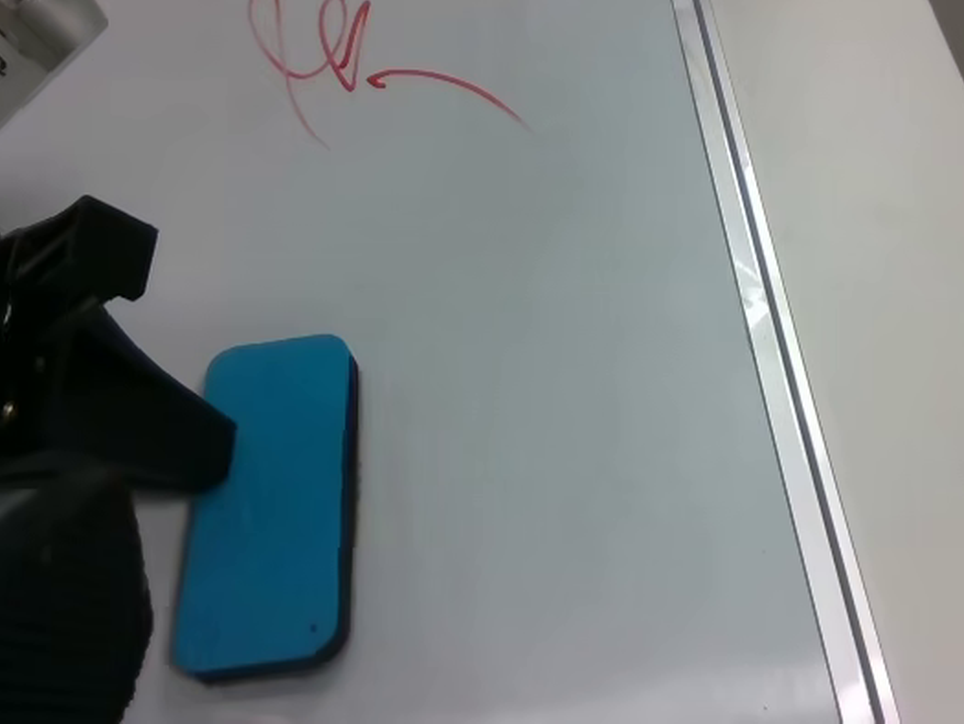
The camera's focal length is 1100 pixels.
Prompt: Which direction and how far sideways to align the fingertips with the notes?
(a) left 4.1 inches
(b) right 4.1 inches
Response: (a)

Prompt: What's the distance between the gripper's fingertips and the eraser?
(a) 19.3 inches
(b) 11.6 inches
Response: (b)

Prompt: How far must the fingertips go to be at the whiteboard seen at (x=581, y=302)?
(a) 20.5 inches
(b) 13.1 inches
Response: (b)

